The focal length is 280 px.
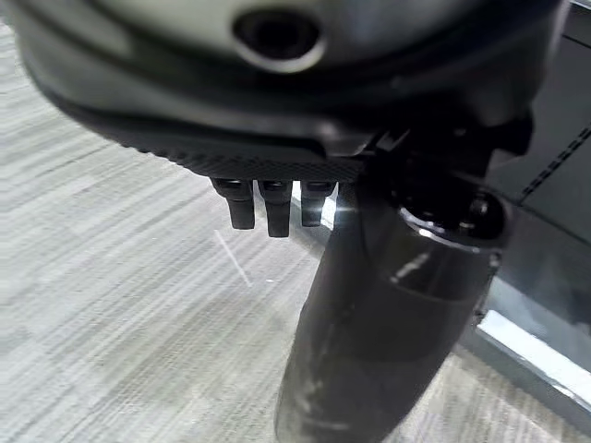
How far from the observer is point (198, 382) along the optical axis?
17.35 inches

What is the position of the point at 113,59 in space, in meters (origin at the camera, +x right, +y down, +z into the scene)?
(-0.030, -0.027, 0.044)

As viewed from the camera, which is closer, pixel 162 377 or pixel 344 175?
pixel 344 175

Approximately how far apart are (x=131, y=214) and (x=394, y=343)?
0.657 meters

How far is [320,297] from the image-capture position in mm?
76

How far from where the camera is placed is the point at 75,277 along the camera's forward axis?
1.663 ft

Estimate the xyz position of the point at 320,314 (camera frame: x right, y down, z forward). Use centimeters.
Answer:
(0.4, 2.2, 7.5)

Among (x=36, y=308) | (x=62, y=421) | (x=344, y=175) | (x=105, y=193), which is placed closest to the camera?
(x=344, y=175)

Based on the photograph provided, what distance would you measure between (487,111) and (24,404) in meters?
0.627

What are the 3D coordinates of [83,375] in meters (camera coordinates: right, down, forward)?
(-0.343, 0.218, 0.428)

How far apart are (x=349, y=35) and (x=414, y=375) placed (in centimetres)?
7.4

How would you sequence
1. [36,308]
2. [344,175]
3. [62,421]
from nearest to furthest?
[344,175] < [62,421] < [36,308]

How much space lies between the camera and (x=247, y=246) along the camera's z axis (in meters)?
0.582

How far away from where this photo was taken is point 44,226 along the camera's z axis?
0.553 m

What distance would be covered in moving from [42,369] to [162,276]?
210mm

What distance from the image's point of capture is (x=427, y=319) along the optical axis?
61 mm

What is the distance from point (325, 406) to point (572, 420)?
665mm

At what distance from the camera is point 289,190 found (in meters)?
0.132

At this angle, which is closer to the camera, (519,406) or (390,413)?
(390,413)

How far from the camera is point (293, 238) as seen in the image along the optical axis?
1.986 ft

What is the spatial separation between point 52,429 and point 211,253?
0.338 m

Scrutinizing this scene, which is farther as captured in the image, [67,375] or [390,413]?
[67,375]

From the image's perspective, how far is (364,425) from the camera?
0.079m
